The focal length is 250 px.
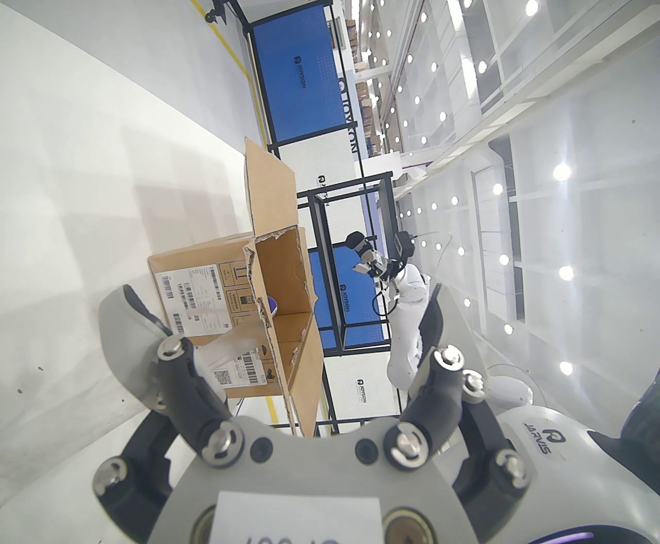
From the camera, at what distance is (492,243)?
4.489m

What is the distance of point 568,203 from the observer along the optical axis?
3.099m

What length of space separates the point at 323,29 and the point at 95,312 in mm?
3993

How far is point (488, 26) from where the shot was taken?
10.493ft

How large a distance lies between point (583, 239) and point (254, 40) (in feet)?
16.250

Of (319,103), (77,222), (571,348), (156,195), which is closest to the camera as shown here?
(77,222)

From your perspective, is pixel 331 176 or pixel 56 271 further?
pixel 331 176

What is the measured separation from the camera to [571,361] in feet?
11.120

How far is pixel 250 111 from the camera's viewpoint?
2.739m

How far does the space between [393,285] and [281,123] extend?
3165mm

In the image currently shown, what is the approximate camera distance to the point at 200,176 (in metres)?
0.499

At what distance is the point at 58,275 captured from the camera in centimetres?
22.6

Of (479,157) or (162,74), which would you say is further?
(479,157)

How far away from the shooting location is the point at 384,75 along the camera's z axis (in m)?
4.779

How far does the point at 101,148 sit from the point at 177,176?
0.140 m

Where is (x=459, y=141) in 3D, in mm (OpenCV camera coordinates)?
(2445, -2301, 4075)

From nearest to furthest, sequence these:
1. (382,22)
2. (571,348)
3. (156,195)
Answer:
(156,195) < (571,348) < (382,22)

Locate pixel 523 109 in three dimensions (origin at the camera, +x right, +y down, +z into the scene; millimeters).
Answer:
(3142, -2530, 3470)

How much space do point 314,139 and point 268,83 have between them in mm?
918

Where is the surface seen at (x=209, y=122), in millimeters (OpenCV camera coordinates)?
(-819, -1186, 1849)

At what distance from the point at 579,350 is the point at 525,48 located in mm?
4226

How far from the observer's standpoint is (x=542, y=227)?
353.5 cm

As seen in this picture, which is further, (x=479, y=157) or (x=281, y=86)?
(x=479, y=157)
